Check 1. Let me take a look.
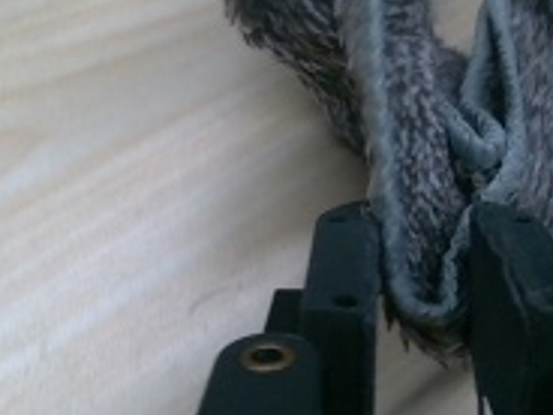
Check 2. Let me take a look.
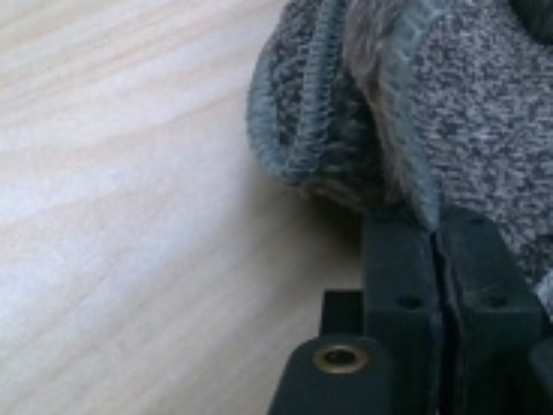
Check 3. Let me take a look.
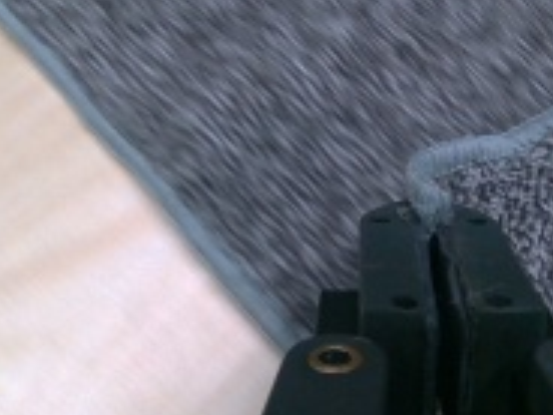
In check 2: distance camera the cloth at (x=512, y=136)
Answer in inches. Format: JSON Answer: {"value_in": 4.7}
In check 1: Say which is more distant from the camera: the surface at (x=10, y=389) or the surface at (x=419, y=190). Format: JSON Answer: {"value": "surface at (x=10, y=389)"}
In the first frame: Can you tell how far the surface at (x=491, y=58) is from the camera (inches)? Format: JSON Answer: {"value_in": 4.9}
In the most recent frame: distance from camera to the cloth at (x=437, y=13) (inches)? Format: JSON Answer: {"value_in": 7.0}
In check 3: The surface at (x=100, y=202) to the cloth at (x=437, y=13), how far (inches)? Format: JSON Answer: {"value_in": 4.0}
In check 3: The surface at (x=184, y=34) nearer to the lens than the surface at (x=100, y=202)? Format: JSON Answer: {"value": false}
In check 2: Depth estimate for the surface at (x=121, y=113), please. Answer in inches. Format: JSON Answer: {"value_in": 5.7}
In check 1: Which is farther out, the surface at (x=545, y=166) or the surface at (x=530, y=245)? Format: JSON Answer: {"value": "surface at (x=545, y=166)"}
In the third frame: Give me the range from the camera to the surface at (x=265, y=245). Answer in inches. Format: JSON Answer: {"value_in": 5.9}
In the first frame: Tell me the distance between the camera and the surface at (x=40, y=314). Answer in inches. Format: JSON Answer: {"value_in": 5.3}
